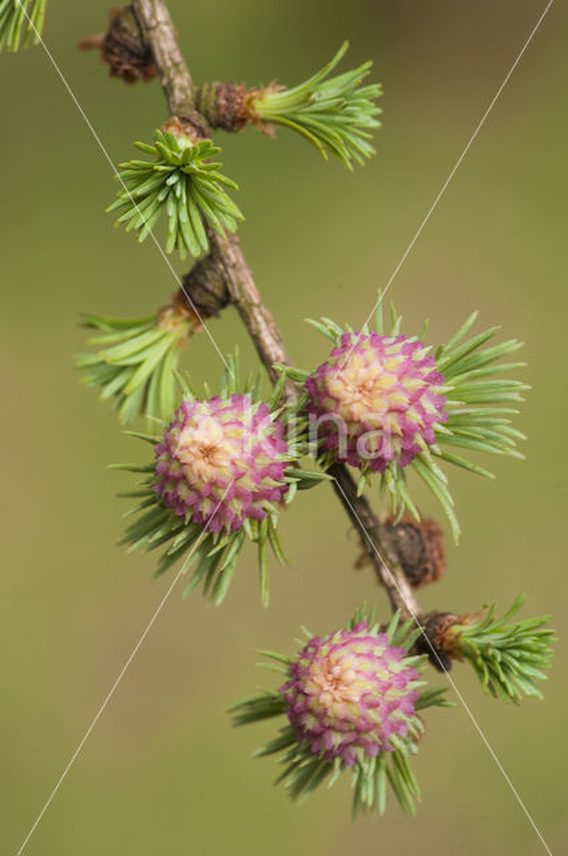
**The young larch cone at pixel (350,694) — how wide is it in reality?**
1.2 centimetres

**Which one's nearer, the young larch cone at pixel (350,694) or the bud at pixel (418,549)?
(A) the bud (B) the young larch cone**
(B)

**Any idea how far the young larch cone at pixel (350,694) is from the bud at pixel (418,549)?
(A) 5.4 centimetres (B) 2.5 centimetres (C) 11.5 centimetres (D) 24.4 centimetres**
(B)

